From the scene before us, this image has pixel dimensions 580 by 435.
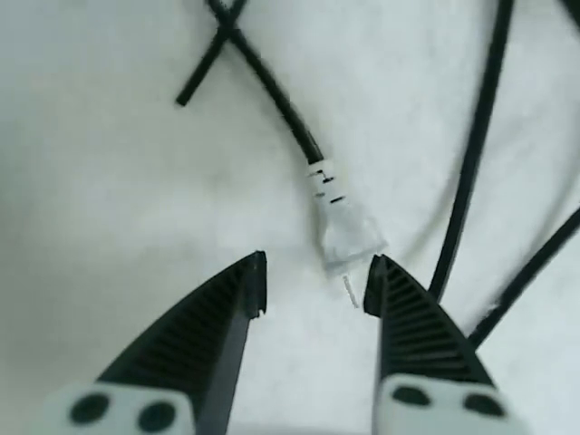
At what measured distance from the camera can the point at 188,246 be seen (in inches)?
5.77

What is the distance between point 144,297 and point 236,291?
58 mm

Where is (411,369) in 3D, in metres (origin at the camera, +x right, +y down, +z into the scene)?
(0.023, 0.031, 0.083)

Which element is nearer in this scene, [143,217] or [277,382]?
[143,217]

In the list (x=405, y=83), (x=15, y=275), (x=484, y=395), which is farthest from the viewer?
(x=15, y=275)

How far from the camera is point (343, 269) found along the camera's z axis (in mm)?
149

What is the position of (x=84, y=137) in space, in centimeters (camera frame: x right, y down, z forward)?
(-7.0, -2.6, 13.5)

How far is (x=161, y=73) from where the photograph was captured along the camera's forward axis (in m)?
0.129

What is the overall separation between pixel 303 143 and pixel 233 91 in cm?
2.7

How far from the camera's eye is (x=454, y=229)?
14.0 centimetres

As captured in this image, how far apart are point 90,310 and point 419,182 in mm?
129

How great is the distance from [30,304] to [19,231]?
29 millimetres

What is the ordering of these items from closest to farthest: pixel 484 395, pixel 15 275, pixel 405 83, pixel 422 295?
pixel 484 395 → pixel 422 295 → pixel 405 83 → pixel 15 275

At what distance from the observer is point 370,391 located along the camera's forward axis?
0.543 feet

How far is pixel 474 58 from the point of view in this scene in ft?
0.417

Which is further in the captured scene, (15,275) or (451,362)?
(15,275)

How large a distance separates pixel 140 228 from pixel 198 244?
2.1 centimetres

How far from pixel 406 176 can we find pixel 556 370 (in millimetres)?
102

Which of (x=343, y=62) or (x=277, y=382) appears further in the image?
(x=277, y=382)

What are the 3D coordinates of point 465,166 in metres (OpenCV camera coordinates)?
(0.055, -0.017, 0.136)

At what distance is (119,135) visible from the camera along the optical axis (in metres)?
0.135

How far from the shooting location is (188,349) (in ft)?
0.298

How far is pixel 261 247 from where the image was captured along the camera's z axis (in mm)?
146
